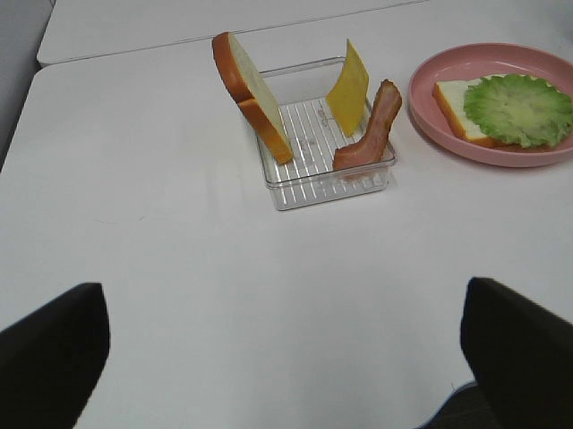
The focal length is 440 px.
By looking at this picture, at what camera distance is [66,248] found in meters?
0.453

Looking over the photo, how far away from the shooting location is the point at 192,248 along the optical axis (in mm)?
441

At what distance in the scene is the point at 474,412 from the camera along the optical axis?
0.332m

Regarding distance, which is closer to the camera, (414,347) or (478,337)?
(478,337)

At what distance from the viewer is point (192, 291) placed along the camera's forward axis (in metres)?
0.409

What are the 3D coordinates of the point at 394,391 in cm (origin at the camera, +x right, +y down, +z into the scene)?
(8.4, 15.1, 34.0)

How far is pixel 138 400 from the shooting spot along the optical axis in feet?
1.150

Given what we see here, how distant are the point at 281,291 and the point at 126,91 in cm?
38.7

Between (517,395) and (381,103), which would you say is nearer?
(517,395)

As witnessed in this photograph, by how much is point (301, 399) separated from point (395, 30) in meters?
0.543

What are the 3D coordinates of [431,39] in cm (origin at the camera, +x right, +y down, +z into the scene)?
(21.2, -22.5, 64.5)

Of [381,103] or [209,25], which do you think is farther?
[209,25]

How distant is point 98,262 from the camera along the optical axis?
43.9 cm

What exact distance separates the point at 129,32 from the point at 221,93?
0.245 metres

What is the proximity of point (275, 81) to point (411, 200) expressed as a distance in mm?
227

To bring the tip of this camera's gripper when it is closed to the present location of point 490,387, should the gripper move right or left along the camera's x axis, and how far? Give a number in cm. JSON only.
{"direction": "right", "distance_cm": 5.0}

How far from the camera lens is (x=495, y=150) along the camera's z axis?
0.452m

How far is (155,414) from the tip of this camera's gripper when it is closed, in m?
0.280

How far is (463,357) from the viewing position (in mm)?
353

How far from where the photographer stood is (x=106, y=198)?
49.3 centimetres

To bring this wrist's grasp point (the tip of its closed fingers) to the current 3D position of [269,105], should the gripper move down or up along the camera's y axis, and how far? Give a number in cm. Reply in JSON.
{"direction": "up", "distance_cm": 13.1}

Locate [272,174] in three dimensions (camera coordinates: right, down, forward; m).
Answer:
(-0.014, -0.023, 0.496)

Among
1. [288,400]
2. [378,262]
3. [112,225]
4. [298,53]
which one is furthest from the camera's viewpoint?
[298,53]

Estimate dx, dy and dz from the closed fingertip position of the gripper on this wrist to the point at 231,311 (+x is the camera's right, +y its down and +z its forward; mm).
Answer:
(-47, 72, 273)

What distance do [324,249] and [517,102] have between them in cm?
27.9

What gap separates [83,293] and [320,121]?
467mm

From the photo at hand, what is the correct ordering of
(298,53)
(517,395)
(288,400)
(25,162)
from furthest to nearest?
(298,53), (25,162), (288,400), (517,395)
